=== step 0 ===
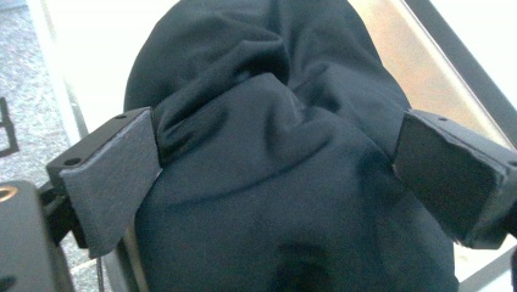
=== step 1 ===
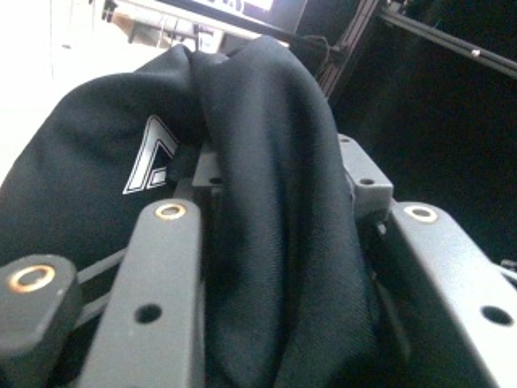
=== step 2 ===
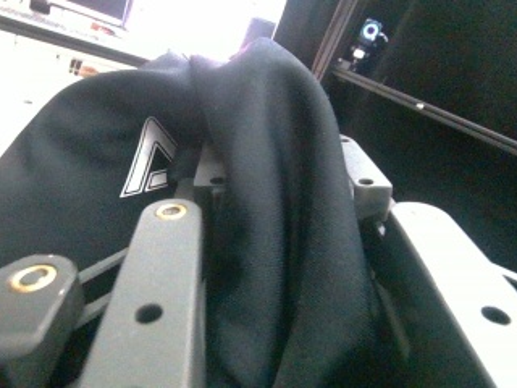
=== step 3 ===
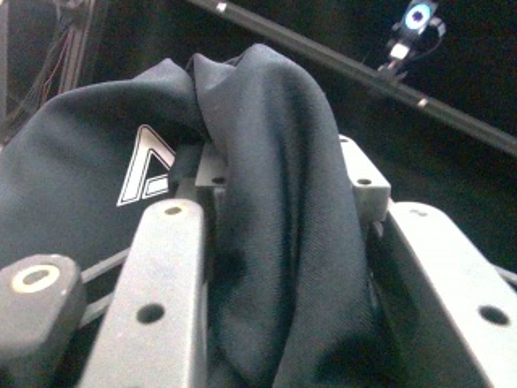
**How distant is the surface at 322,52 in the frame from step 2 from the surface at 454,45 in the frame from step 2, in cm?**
~54.3 centimetres

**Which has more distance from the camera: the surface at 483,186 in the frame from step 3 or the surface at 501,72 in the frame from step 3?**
It would be the surface at 483,186 in the frame from step 3.

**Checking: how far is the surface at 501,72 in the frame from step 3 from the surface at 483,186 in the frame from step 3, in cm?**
42.5 centimetres or so.

